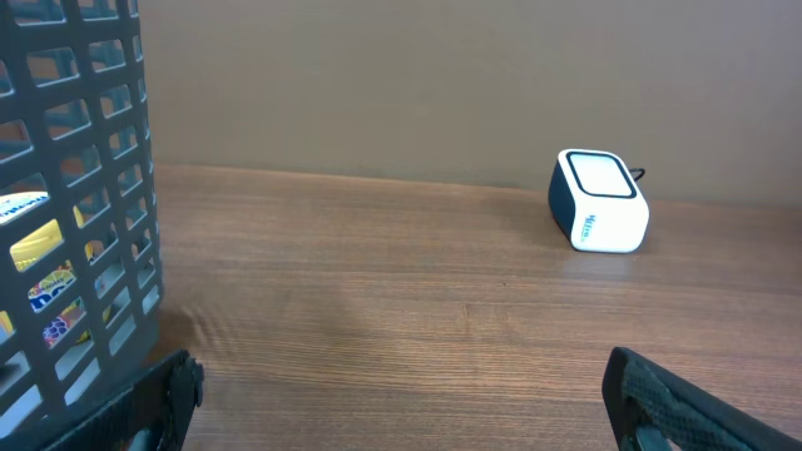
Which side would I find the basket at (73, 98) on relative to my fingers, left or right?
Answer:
left
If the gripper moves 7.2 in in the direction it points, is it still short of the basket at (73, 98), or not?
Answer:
No.
